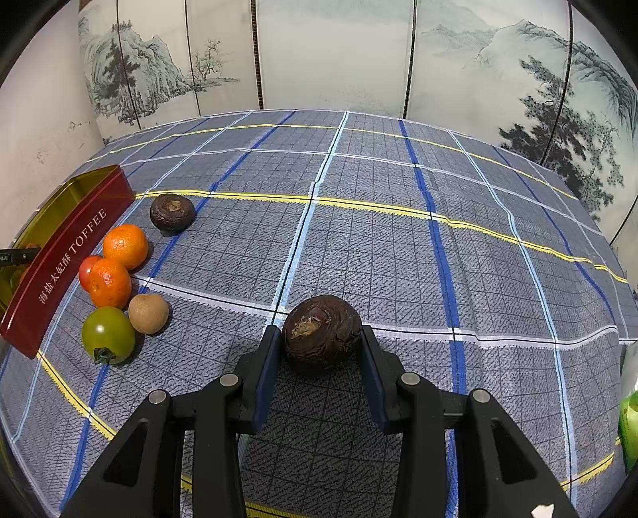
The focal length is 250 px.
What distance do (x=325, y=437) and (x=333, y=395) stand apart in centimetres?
2.2

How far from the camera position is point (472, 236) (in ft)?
0.586

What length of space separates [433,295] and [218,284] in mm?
139

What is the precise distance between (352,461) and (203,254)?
0.533 ft

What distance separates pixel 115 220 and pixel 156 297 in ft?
0.562

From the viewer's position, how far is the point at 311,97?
664mm

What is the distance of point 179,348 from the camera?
0.401ft

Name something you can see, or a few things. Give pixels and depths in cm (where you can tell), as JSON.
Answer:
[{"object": "small brown fruit", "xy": [148, 313], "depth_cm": 11.7}, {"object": "red tomato", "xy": [84, 270]}, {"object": "painted folding screen", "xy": [339, 59]}, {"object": "green tomato", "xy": [108, 334]}, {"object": "dark brown wrinkled fruit", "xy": [319, 339], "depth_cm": 10.1}]

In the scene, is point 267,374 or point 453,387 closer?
point 267,374

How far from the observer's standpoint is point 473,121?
0.533 metres

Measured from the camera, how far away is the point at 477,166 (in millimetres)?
278

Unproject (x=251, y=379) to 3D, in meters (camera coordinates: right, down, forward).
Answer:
(-0.023, 0.038, 0.078)

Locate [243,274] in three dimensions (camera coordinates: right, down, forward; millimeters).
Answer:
(-48, 2, 157)

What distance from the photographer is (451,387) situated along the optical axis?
0.105m

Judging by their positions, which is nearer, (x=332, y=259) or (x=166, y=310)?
(x=166, y=310)

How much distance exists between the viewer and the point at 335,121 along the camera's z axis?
14.41 inches

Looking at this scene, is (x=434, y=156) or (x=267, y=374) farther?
(x=434, y=156)

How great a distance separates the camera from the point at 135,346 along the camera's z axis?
12.0cm
